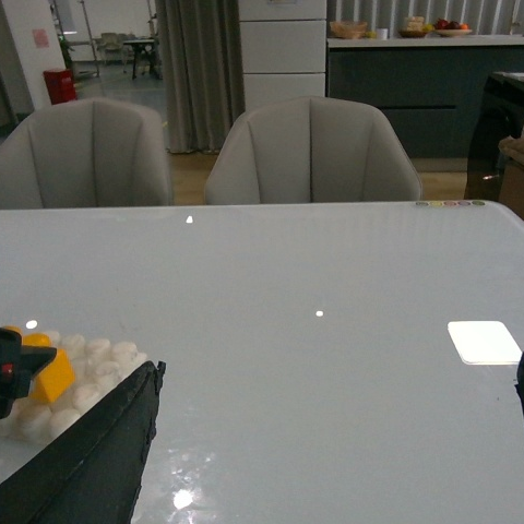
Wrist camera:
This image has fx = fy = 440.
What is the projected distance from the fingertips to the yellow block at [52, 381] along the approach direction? 0.201 metres
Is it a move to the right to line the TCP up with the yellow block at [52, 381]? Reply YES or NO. NO
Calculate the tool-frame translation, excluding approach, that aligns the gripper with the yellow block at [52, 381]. left: 0.213 metres, down: 0.207 metres
